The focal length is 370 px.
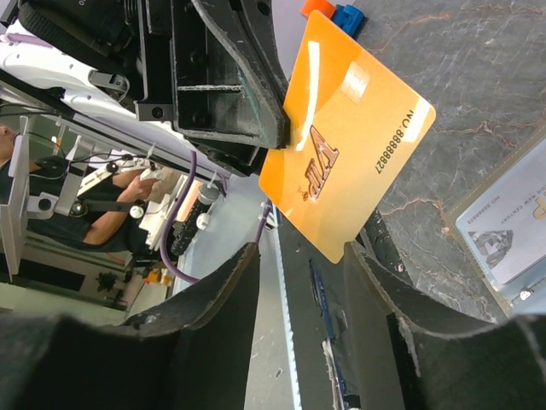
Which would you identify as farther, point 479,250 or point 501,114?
point 501,114

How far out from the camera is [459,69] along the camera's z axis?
30.2cm

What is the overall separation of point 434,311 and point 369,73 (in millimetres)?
71

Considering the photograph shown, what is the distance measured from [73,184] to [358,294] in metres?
0.863

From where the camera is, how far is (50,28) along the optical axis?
24.5 centimetres

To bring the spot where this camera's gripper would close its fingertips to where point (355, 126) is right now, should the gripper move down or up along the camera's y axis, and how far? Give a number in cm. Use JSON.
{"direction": "up", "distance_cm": 4.3}

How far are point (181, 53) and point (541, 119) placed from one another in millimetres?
217

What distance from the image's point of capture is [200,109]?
199 mm

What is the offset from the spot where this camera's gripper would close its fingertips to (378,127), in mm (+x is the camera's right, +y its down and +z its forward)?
(21, -41, -38)

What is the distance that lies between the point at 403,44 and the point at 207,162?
528 millimetres

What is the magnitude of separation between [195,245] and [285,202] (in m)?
0.789

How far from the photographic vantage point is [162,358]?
0.051 m

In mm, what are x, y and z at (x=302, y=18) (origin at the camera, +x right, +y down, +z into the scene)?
(55, -344, 676)

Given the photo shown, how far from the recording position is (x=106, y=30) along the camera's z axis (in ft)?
0.814

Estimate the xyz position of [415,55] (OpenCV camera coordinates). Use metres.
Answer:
(0.149, -0.155, 0.371)

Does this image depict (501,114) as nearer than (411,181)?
Yes

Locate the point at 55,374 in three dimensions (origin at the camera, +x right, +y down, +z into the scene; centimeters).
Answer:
(-2.0, 1.6, 3.6)

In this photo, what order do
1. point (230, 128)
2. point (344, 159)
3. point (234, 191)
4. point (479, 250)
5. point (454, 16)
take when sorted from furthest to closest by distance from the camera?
point (234, 191), point (454, 16), point (479, 250), point (230, 128), point (344, 159)

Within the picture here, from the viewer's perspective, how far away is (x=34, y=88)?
18.87 inches

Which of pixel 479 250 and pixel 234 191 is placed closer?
pixel 479 250

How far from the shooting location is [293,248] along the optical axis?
0.439m

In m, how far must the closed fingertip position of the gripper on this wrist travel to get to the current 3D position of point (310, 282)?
0.240

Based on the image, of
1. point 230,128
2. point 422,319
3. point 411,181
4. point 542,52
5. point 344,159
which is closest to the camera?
point 422,319

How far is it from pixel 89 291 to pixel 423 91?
550.4 cm

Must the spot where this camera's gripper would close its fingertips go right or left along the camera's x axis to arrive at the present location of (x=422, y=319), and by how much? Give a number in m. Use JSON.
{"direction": "right", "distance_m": 0.017}

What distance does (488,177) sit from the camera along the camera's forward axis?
230mm

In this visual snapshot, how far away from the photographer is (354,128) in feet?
0.389
